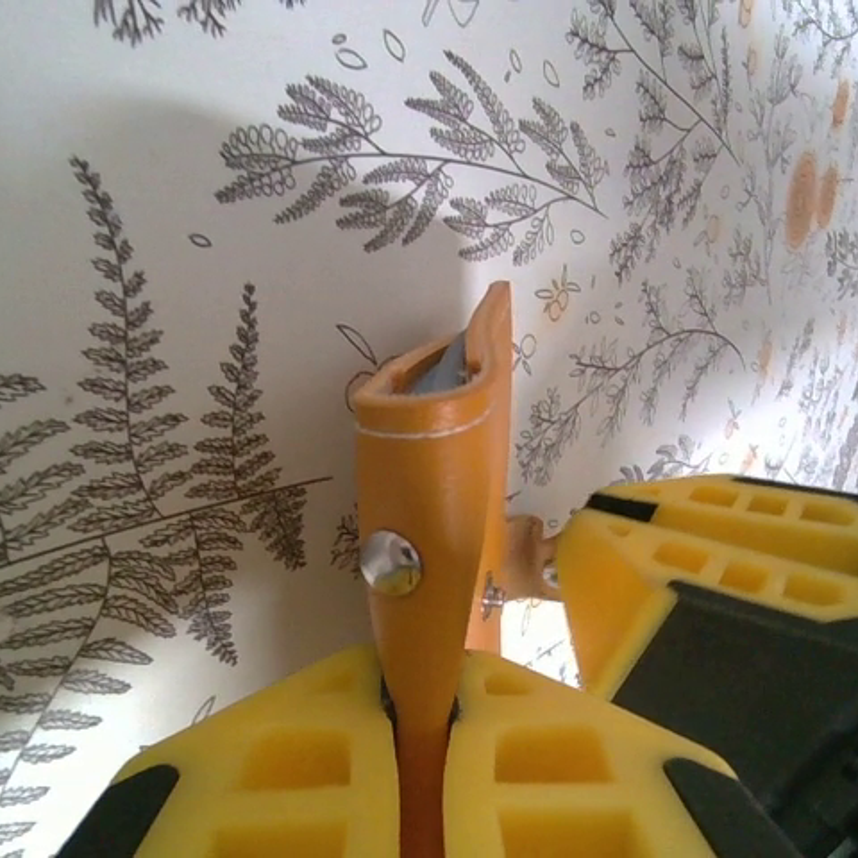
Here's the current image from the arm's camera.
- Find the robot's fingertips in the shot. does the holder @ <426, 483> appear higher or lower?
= higher
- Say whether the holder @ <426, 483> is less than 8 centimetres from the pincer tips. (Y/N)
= Y
